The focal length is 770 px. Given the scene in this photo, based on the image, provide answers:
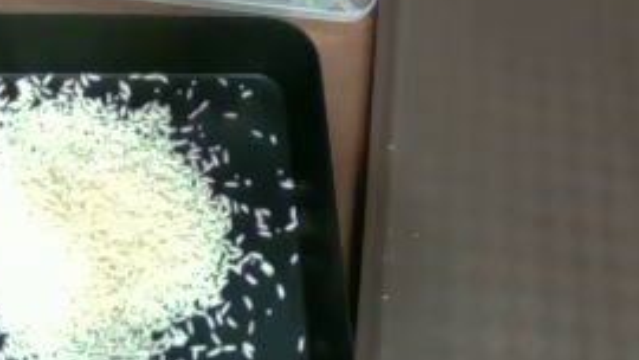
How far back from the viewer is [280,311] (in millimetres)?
351

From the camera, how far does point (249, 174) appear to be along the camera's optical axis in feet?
1.220

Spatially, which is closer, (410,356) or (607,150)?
(410,356)

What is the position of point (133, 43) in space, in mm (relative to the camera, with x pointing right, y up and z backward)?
(-90, 66, -364)

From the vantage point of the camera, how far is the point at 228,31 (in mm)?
367

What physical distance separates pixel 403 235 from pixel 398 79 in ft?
0.283

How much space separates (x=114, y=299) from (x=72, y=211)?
0.146 feet

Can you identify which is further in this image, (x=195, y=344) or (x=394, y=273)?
(x=394, y=273)

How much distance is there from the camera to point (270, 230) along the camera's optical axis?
364mm

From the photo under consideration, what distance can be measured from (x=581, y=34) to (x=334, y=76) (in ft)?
0.491

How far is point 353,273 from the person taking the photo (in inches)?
14.41

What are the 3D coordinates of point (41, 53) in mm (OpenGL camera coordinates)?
(-134, 61, -360)

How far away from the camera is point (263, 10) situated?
0.404 meters

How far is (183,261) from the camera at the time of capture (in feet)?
1.139

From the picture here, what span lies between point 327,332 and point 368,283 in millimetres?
33

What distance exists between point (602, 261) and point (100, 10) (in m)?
0.284

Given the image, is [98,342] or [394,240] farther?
[394,240]

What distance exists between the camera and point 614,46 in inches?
17.60

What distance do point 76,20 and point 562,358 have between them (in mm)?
277

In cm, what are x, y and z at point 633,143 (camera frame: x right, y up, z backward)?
(16.9, 2.0, -42.5)

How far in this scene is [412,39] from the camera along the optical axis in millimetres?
420

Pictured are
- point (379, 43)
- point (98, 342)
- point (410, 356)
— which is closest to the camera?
point (98, 342)

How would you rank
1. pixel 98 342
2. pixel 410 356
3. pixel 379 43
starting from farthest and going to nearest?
pixel 379 43
pixel 410 356
pixel 98 342
